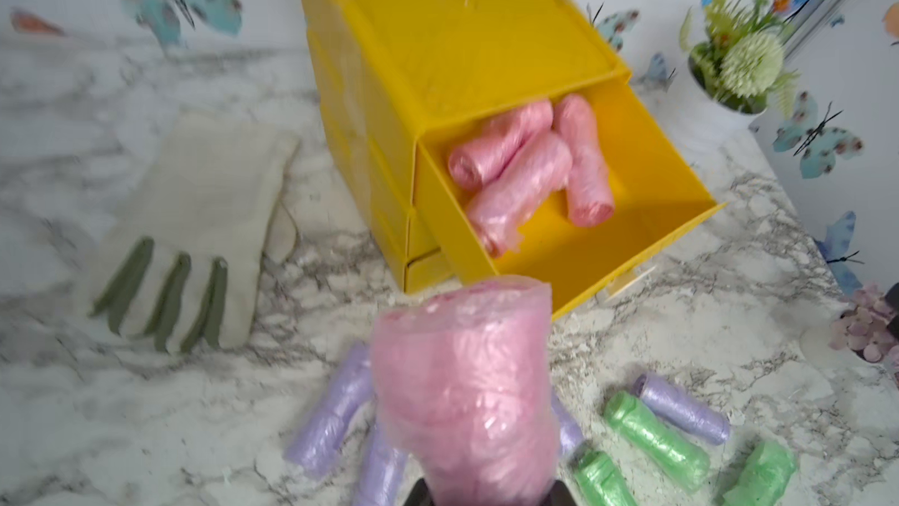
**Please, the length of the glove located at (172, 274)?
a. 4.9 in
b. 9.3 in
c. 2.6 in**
b

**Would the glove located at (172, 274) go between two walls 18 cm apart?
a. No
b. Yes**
b

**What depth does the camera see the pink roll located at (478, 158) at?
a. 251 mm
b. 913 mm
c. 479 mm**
a

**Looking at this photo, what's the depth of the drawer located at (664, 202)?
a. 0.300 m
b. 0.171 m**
a

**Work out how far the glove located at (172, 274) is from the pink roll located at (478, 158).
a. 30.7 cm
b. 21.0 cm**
a

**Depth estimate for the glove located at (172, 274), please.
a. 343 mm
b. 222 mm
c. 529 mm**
a

